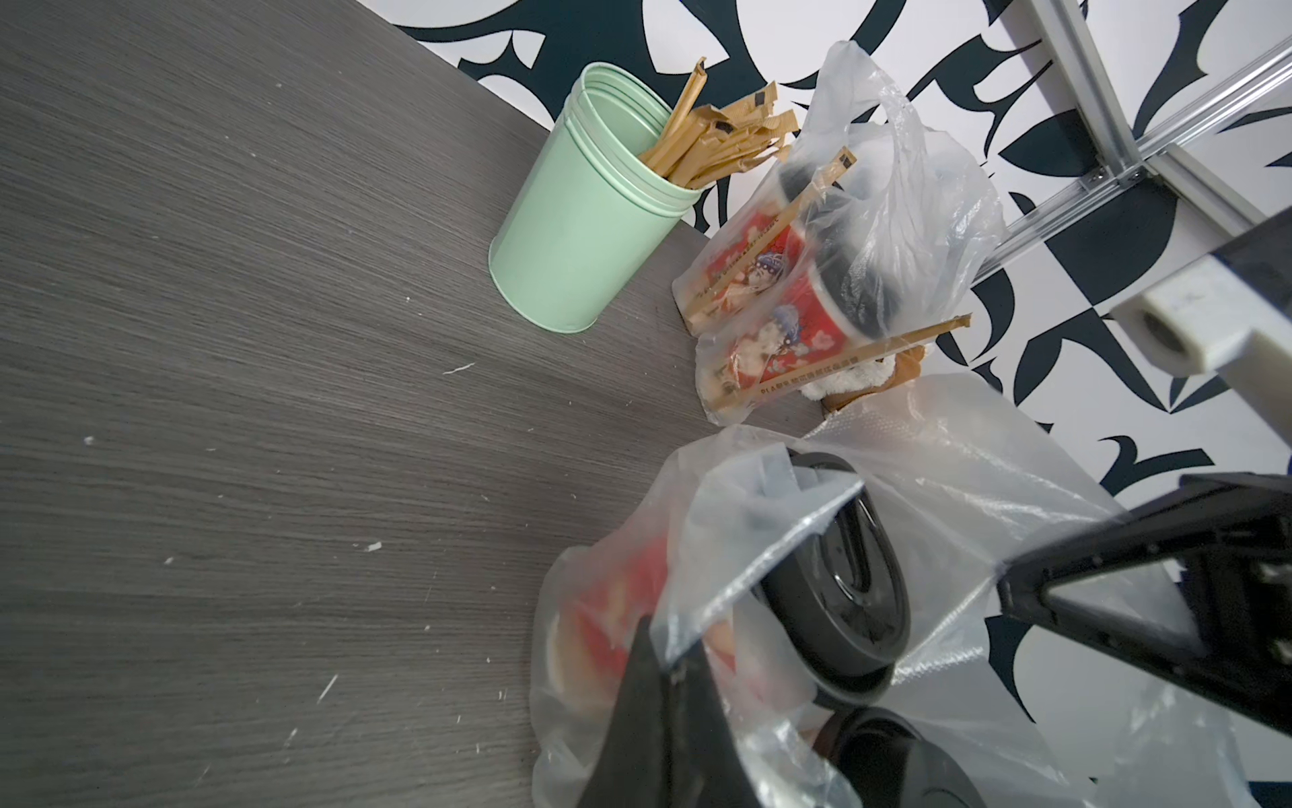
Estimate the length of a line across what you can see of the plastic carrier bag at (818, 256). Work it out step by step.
Physical size ≈ 19.3 cm
Endpoints: (744, 206), (936, 335)
Size in pixels = √((936 − 744)² + (335 − 206)²) = 231 px
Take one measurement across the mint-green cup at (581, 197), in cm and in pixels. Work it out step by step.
Physical size ≈ 9.6 cm
Endpoints: (531, 171), (661, 240)
Size in pixels = √((661 − 531)² + (240 − 171)²) = 147 px
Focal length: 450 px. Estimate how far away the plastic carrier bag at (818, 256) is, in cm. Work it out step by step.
Distance = focal length × physical size ÷ size in pixels = 450 × 19.3 ÷ 231 = 37.6 cm
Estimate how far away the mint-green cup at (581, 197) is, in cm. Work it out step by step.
Distance = focal length × physical size ÷ size in pixels = 450 × 9.6 ÷ 147 = 29.4 cm
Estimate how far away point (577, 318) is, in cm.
36.8
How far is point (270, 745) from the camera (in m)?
0.18
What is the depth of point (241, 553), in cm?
19.6
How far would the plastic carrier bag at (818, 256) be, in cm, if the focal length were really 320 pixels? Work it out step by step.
Distance = focal length × physical size ÷ size in pixels = 320 × 19.3 ÷ 231 = 26.7 cm
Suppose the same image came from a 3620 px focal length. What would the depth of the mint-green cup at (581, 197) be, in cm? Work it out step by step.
Distance = focal length × physical size ÷ size in pixels = 3620 × 9.6 ÷ 147 = 236.4 cm
